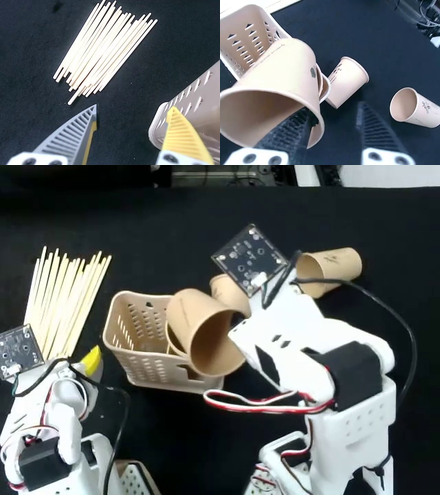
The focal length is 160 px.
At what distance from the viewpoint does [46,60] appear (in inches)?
11.20

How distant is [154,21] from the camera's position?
0.309 metres

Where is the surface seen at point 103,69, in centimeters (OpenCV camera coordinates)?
(-1.1, -2.2, 27.4)

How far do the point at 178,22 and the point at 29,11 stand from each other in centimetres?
29.4

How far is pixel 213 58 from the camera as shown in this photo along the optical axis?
290 millimetres

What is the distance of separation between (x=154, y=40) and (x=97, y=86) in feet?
0.450

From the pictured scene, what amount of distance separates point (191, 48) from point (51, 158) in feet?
0.982

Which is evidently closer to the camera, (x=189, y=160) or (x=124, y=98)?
(x=189, y=160)

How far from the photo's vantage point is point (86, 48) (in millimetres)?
288

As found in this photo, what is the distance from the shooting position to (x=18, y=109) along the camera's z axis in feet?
0.843

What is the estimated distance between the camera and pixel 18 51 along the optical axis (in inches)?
11.28

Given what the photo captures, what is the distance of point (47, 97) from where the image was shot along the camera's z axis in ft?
0.869

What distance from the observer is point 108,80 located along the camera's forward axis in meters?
0.269

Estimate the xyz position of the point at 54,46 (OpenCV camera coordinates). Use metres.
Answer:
(-0.104, -0.067, 0.292)

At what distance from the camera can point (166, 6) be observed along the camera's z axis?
0.322m

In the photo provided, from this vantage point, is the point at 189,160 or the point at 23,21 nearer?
the point at 189,160

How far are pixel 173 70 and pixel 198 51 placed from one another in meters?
0.064

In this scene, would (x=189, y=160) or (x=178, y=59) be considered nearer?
(x=189, y=160)

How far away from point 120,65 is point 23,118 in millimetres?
182

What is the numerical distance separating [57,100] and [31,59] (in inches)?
3.59

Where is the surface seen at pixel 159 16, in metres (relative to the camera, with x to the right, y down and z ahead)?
(0.098, -0.129, 0.313)
